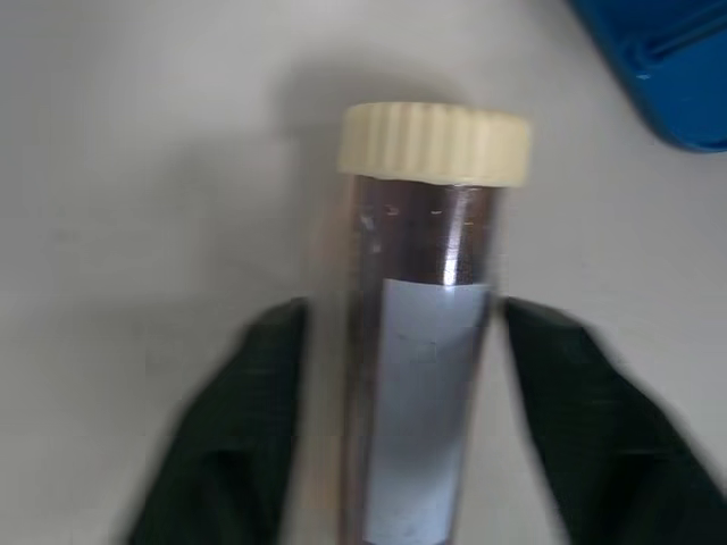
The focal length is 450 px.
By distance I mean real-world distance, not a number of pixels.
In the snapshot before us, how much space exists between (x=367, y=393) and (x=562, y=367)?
0.121ft

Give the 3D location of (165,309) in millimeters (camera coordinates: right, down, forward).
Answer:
(-47, 8, 104)

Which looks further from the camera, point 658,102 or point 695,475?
point 658,102

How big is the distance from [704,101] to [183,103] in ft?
0.368

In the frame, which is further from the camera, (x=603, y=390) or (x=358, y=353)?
(x=358, y=353)

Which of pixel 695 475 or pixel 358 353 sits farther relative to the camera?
pixel 358 353

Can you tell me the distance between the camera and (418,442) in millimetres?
89

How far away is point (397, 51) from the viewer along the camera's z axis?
3.73 inches

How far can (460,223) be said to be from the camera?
0.269 feet

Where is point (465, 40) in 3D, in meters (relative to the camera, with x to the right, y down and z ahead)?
(0.021, -0.050, 0.095)

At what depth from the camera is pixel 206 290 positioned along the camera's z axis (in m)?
0.104

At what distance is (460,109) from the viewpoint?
74 millimetres

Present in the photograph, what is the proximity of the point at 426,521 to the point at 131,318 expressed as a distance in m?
0.080

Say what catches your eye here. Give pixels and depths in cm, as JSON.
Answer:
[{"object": "loose test tube", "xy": [423, 375], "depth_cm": 8.6}]

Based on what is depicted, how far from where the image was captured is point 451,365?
0.285ft

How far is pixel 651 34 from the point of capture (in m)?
0.090

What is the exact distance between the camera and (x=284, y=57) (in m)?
0.094
